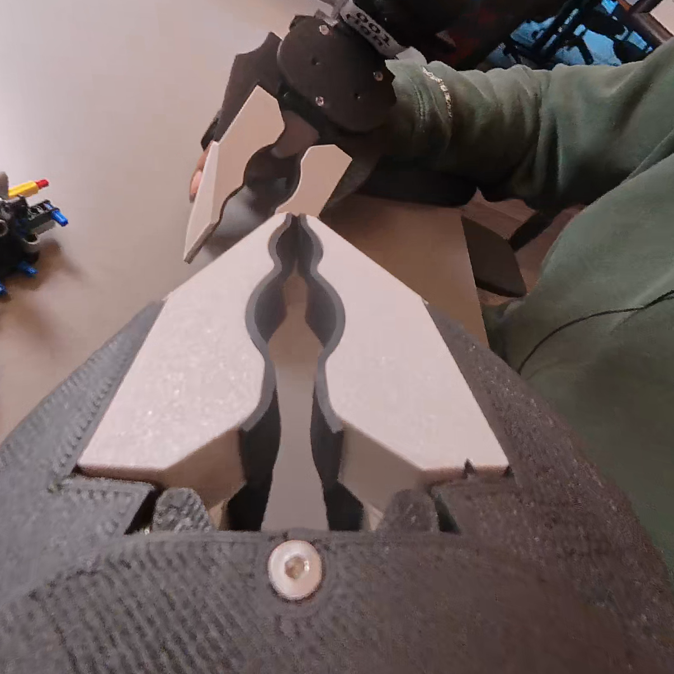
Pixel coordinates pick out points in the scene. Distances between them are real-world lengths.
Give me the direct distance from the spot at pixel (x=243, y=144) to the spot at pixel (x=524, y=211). About 215.9 cm.
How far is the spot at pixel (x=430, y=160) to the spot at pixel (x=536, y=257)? About 121.9 cm.
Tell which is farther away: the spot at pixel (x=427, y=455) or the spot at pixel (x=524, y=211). The spot at pixel (x=524, y=211).
